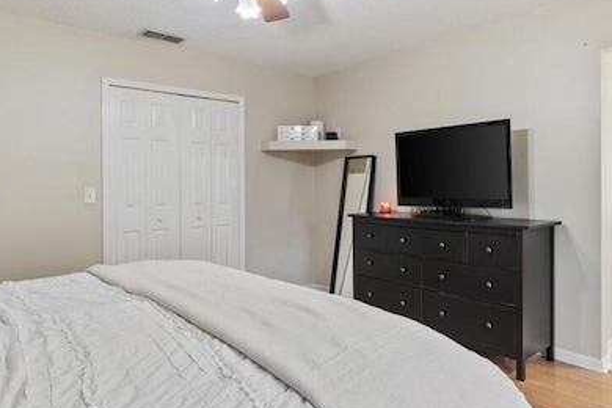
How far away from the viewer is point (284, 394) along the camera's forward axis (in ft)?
3.34

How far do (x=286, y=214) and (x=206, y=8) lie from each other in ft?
7.35

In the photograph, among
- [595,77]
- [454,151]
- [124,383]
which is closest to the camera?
[124,383]

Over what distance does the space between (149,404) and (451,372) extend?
69 centimetres

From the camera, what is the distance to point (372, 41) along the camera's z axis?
3.64 meters

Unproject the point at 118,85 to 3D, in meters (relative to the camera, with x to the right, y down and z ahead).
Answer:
(-1.45, -0.93, 3.66)

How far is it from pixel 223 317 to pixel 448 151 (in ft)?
7.80

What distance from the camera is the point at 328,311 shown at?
4.97ft

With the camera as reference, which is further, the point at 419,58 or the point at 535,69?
the point at 419,58

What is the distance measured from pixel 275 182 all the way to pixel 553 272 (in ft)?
8.63

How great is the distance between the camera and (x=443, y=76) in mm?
3562

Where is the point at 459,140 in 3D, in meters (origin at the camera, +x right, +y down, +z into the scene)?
(1.11, -0.46, 3.24)

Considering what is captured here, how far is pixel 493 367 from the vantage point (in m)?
1.23

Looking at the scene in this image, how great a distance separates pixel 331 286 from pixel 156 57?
2604mm

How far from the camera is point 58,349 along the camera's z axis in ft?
4.31

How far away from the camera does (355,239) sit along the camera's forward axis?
3752 mm

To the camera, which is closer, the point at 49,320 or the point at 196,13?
the point at 49,320

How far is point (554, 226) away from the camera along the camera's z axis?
2.94 m

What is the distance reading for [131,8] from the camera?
303cm

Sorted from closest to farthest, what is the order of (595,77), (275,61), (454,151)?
(595,77) < (454,151) < (275,61)

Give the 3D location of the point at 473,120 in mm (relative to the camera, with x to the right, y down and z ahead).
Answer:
(1270, -638, 3372)

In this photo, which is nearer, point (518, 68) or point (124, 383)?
point (124, 383)

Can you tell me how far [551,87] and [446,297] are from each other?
156 cm
